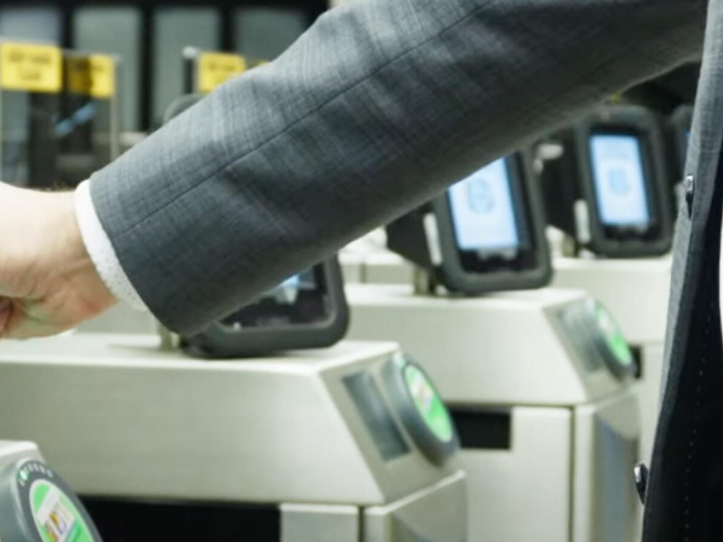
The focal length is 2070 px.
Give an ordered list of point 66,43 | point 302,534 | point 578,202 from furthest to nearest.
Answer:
point 66,43
point 578,202
point 302,534

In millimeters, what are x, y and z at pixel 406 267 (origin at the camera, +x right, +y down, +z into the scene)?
(67, -5, 3056)

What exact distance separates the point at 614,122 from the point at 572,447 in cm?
123

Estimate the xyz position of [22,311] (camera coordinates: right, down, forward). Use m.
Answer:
(-0.21, 0.03, 1.27)

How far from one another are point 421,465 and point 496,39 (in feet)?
2.51

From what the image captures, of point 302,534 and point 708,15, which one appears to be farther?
point 302,534

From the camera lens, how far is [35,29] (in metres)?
11.2

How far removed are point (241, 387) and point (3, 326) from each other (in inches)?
19.4

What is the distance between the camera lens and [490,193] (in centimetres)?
271

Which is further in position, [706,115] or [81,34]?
[81,34]

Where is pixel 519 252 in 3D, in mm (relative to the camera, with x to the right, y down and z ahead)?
(204, -25, 2716)

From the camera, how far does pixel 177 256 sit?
48.7 inches

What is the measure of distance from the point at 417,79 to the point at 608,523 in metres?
1.41

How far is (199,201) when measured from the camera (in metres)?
1.22

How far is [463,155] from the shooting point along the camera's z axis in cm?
124

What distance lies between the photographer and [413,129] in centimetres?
121

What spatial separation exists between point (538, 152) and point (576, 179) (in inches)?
25.2

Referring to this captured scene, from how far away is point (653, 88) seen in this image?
4203 mm

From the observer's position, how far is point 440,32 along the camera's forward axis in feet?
3.87

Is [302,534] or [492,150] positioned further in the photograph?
[302,534]

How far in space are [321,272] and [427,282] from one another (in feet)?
1.91

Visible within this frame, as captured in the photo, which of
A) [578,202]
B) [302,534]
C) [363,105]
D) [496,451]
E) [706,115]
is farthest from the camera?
[578,202]

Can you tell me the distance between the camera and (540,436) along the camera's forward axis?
2431mm
